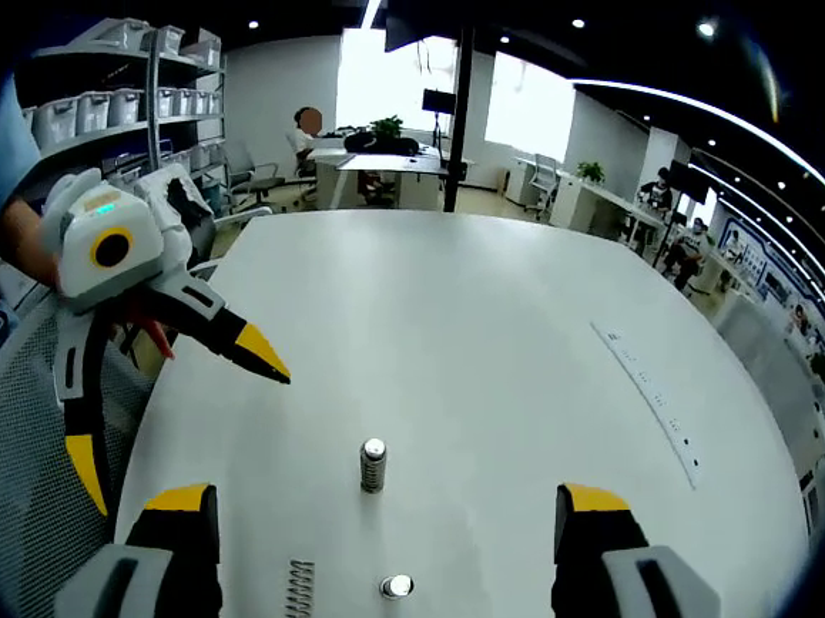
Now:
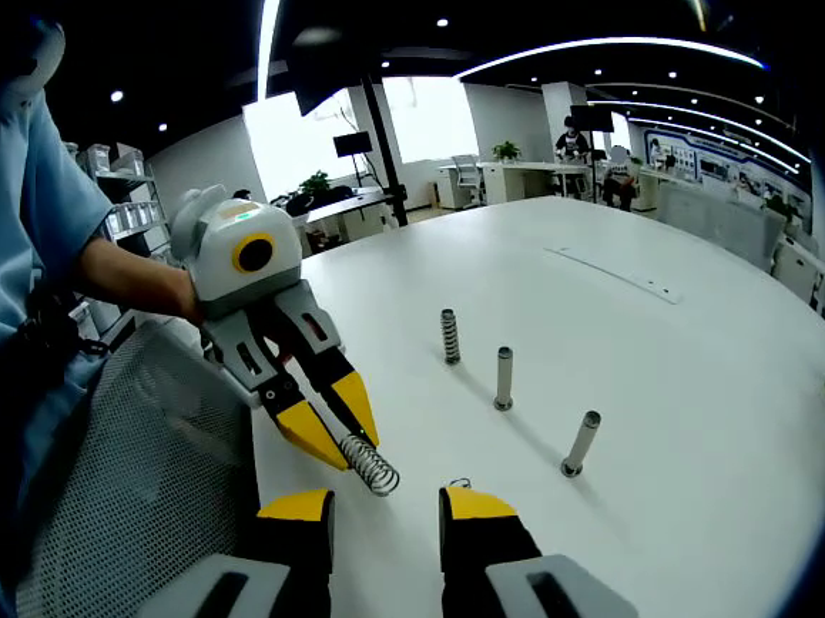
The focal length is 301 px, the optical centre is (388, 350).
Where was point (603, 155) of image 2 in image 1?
[683, 221]
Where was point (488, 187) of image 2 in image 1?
[558, 197]
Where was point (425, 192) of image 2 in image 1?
[495, 176]
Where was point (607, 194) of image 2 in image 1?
[670, 258]
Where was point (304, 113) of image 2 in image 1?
[386, 51]
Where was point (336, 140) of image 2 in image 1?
[427, 92]
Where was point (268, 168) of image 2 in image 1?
[347, 96]
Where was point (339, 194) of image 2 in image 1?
[404, 146]
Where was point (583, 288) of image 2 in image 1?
[605, 417]
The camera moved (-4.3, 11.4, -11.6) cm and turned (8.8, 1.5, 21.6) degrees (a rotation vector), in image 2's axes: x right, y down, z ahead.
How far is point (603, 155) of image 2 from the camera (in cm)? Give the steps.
In image 1: (683, 221)
Lens distortion: too large to triangulate
Depth: about 234.9 cm
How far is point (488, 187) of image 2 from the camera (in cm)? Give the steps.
In image 1: (558, 197)
Lens distortion: too large to triangulate
Depth: about 344.3 cm
